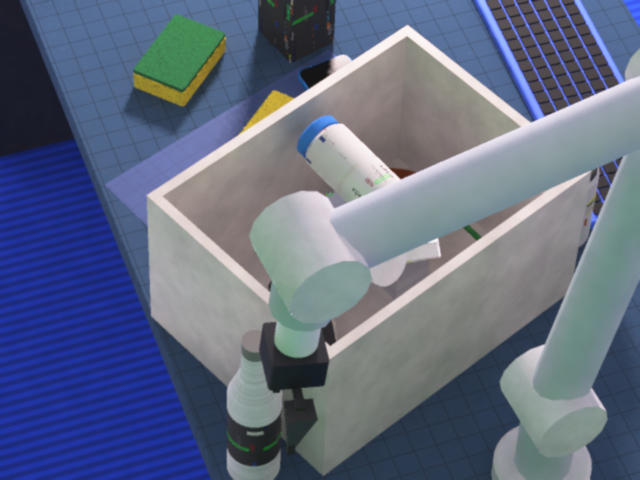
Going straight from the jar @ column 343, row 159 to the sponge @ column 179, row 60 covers 0.42 metres.
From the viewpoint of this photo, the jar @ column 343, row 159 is 2.87 metres away.
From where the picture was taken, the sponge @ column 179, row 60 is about 3.20 metres away.
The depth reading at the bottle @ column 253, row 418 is 2.74 metres.
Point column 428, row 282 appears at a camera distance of 2.75 metres.
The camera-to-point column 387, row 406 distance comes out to 2.86 metres.
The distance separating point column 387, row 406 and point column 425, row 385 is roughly 0.06 metres.
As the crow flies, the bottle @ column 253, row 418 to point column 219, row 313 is 0.15 metres.
